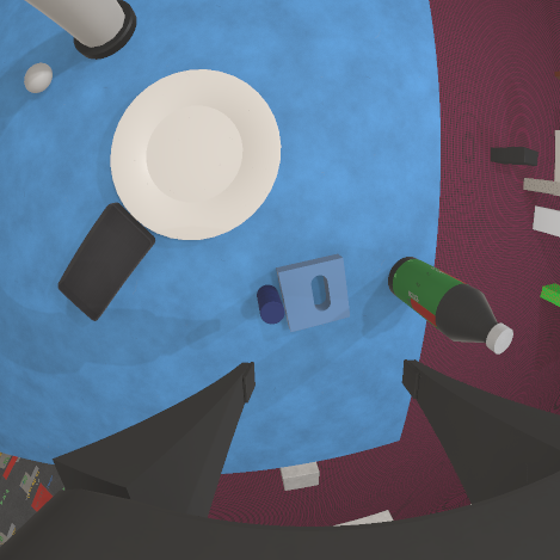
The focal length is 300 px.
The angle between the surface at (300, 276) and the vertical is 90 deg.
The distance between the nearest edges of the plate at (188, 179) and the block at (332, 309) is 76 mm.
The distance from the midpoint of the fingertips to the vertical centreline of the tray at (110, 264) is 231 mm.
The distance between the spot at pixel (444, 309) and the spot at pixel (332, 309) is 156 mm.
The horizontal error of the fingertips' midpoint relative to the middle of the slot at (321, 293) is 85 mm.
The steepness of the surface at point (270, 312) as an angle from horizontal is 0 deg.
